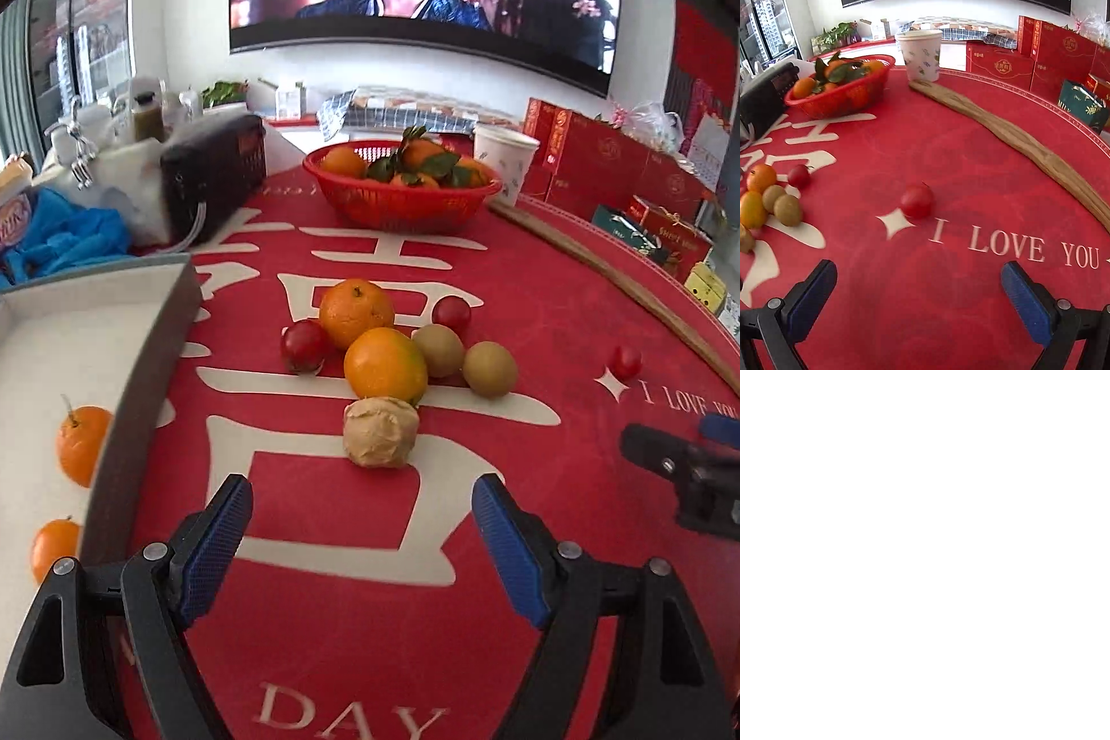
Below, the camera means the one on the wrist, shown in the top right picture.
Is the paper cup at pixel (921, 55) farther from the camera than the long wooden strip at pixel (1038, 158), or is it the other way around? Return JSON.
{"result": "paper cup"}
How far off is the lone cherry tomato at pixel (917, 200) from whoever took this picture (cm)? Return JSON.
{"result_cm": 13.0}
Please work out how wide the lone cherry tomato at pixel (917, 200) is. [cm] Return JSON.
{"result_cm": 2.4}
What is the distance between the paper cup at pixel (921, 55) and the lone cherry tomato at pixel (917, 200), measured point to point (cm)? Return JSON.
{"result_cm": 23.5}
